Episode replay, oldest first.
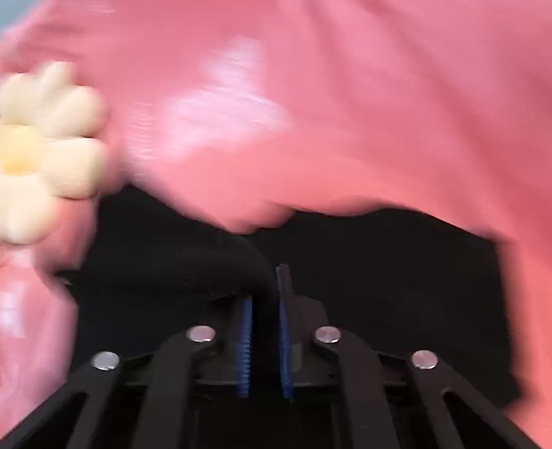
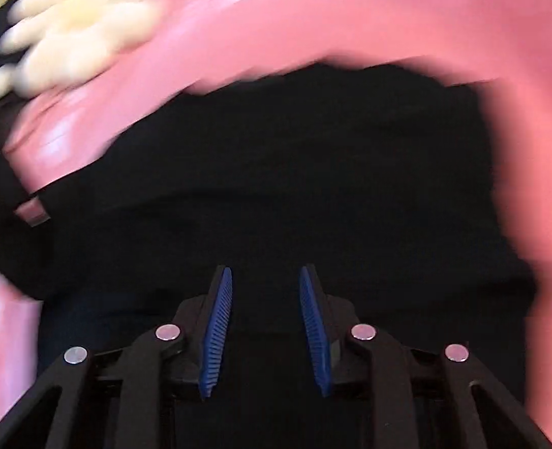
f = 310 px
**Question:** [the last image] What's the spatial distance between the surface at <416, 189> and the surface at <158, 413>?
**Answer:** Taking depth into account, the surface at <416, 189> and the surface at <158, 413> are 155 mm apart.

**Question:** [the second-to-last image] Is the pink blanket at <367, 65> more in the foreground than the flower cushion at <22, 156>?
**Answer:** yes

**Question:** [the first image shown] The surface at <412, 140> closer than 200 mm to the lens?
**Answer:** no

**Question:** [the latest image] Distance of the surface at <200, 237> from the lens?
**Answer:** Measured from the camera, the surface at <200, 237> is 199 mm away.

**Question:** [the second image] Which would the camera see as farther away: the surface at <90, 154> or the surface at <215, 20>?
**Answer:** Measured from the camera, the farther of the surface at <90, 154> and the surface at <215, 20> is the surface at <215, 20>.

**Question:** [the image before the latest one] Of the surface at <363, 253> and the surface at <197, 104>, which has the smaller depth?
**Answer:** Of the surface at <197, 104> and the surface at <363, 253>, the one nearer the lens is the surface at <363, 253>.

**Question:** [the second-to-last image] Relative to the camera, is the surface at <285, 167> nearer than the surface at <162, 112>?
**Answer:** yes

